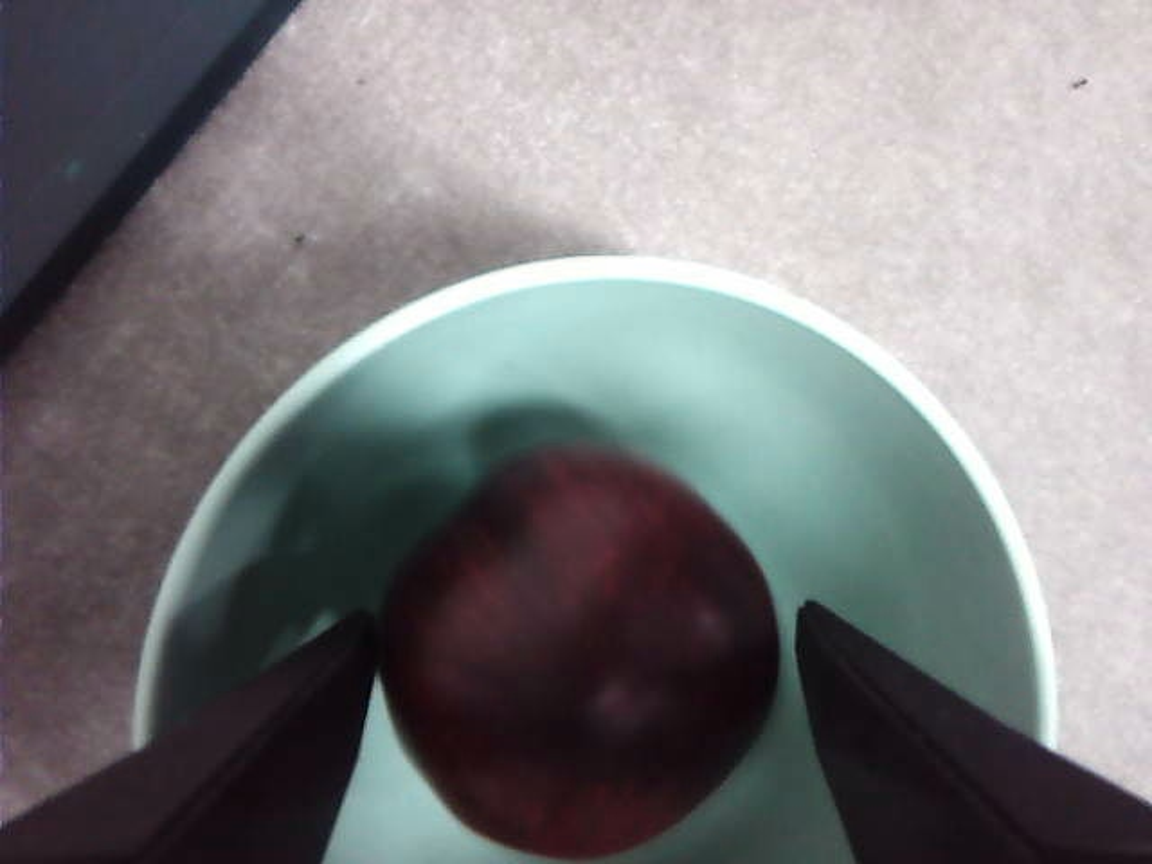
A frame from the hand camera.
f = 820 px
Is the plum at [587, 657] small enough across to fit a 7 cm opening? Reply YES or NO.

YES

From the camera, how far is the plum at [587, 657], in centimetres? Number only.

9.8

